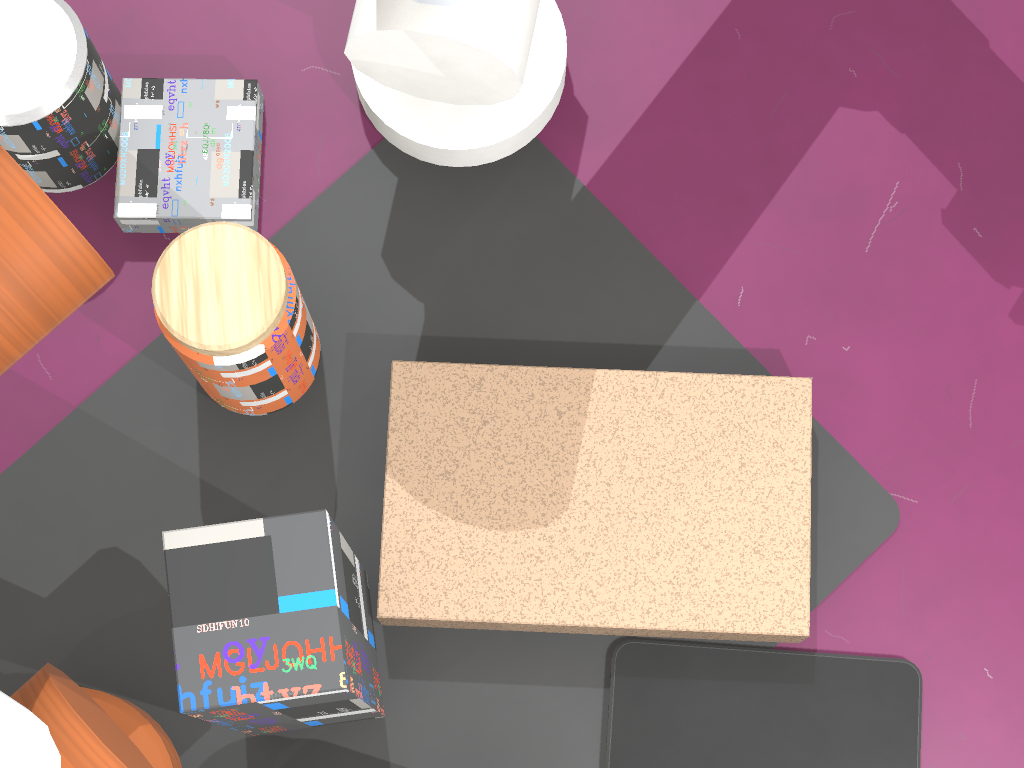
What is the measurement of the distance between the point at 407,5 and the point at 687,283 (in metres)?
0.228

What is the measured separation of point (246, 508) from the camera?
993mm

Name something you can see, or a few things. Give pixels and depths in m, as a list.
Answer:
- jar [236, 317]: 0.873 m

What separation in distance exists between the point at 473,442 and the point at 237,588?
21.6 cm

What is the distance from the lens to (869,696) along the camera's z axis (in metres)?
0.962

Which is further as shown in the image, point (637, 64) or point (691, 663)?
point (637, 64)

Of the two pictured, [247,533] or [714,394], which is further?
[714,394]

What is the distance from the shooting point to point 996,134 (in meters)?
1.037

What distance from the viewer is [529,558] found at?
94.7cm

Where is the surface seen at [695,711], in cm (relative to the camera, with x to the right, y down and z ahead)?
(9.1, 16.3, 96.1)

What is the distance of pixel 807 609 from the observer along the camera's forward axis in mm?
941

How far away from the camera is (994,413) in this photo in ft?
3.293

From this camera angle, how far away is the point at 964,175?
3.387ft

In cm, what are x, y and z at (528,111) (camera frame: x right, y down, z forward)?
(0.9, -14.1, 100.3)

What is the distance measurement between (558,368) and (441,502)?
3.51 inches

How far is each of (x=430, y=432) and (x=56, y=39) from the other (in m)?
0.263

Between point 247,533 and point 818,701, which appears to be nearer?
point 247,533

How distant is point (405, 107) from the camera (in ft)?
3.293
